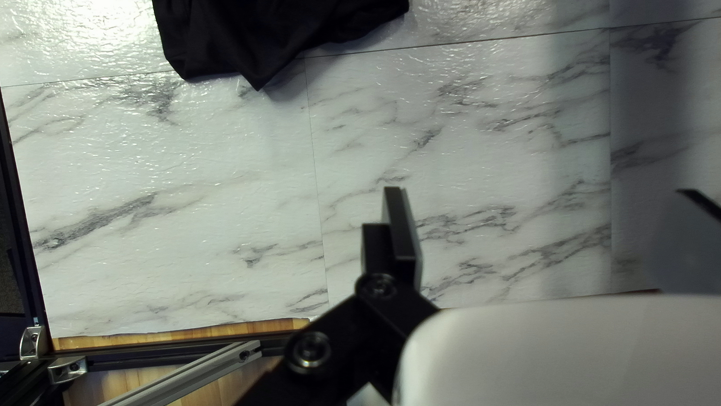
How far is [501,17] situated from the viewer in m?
0.454

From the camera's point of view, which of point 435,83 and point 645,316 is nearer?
point 645,316

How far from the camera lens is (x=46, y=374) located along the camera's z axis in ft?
1.503

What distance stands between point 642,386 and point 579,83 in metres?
0.465

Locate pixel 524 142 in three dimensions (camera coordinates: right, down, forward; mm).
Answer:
(168, -62, 476)

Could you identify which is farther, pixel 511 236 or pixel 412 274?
pixel 511 236

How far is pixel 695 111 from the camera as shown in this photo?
48.0 centimetres

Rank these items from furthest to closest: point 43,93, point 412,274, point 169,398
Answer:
point 43,93 → point 169,398 → point 412,274

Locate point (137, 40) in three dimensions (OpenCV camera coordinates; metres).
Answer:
(-0.221, -0.160, 0.439)

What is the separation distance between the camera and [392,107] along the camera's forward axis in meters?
0.463

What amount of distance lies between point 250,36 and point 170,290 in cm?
27.8

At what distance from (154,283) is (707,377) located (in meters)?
0.497

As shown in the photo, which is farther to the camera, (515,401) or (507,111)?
(507,111)

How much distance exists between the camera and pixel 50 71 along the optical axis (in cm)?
43.9

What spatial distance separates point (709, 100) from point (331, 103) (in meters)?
0.385

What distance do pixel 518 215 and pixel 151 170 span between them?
0.386m

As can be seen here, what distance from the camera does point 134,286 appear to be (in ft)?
1.575

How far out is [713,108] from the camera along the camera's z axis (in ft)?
1.575

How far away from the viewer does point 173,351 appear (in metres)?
0.489

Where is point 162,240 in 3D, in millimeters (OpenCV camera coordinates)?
(-210, 39, 473)

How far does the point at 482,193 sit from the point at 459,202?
0.083 ft

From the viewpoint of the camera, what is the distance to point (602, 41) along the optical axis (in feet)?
1.520

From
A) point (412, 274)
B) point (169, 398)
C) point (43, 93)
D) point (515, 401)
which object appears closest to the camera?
point (515, 401)
